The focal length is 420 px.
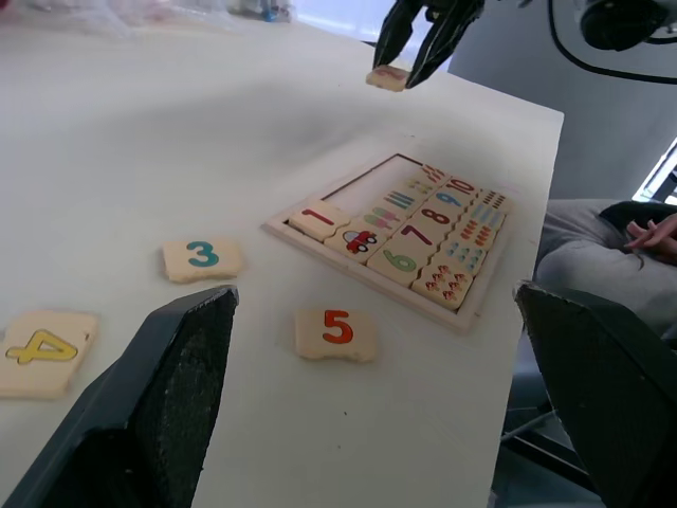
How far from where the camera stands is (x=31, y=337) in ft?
0.49

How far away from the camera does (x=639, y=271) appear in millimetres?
844

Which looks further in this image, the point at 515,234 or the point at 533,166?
the point at 533,166

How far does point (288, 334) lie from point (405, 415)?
0.06 metres

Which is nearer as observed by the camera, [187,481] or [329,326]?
[187,481]

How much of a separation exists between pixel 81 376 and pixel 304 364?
8.1 centimetres

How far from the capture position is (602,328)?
2.83 inches

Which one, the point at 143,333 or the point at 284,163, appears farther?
the point at 284,163

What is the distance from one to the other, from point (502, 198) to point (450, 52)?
0.13 meters

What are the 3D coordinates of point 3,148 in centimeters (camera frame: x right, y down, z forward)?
(-20.2, -6.5, 24.6)

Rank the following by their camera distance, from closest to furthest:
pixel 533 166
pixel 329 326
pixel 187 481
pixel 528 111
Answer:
1. pixel 187 481
2. pixel 329 326
3. pixel 533 166
4. pixel 528 111

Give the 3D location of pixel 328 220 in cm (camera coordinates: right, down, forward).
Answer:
(-0.7, -2.2, 25.9)

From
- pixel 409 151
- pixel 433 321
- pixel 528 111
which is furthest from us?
pixel 528 111

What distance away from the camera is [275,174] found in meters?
0.30

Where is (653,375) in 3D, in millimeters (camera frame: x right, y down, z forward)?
(46, 18, 61)

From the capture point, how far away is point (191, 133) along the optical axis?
0.32m

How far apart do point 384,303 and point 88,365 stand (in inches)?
5.27

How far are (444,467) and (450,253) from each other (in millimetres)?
140

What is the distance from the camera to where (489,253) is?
0.28 m

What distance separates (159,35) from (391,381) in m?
0.55

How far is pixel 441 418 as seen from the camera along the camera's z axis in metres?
0.17

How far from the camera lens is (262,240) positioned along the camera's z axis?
0.23 meters

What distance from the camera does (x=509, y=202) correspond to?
354 mm
